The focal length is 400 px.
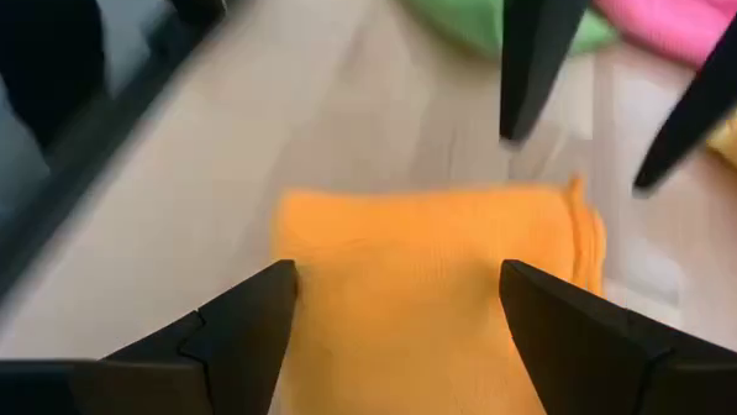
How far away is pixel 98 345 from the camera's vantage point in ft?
0.403

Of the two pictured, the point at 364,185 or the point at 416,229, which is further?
the point at 364,185

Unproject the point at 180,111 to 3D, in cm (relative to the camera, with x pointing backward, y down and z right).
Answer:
(-16.4, -3.9, -7.7)

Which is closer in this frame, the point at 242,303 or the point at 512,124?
the point at 242,303

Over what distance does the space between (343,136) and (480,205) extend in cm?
6.7

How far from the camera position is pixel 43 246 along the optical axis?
13.0 cm

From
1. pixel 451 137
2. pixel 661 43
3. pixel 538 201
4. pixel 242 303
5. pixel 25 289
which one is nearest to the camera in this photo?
pixel 242 303

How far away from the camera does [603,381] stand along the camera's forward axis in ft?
0.226

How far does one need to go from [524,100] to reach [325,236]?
78mm

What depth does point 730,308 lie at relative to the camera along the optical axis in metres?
0.190

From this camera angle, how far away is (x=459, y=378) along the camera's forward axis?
13.2cm

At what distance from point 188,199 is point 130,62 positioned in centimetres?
7.0

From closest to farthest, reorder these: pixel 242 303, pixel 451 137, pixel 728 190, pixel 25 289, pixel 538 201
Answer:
1. pixel 242 303
2. pixel 25 289
3. pixel 538 201
4. pixel 451 137
5. pixel 728 190

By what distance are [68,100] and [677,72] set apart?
350 mm

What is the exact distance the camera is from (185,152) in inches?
6.19

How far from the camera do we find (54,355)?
0.119 m

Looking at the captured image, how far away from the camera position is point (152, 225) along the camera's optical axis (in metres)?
0.142

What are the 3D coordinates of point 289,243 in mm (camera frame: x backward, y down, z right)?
(-135, 12, -26)

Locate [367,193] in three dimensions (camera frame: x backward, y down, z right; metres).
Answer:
(-0.170, -0.006, -0.001)

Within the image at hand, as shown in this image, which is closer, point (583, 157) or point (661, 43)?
point (583, 157)

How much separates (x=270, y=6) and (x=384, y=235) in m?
0.139

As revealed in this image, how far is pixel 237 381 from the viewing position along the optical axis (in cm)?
6.9

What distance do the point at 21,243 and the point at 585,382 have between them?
16.3cm
